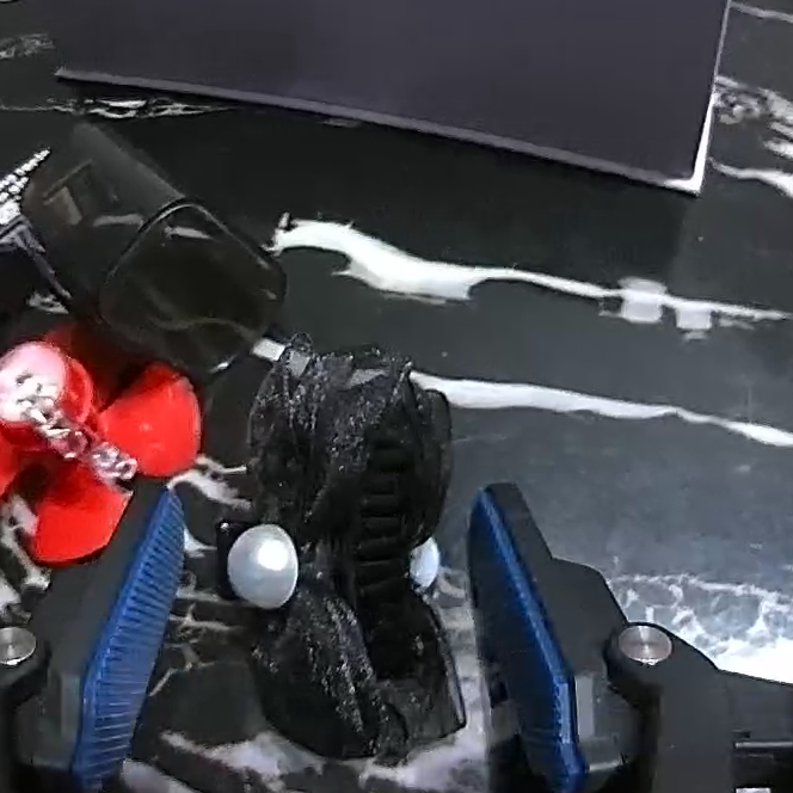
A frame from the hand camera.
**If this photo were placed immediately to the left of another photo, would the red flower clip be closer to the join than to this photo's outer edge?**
no

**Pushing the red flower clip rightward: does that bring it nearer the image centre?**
yes

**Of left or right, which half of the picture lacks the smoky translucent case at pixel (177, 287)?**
right

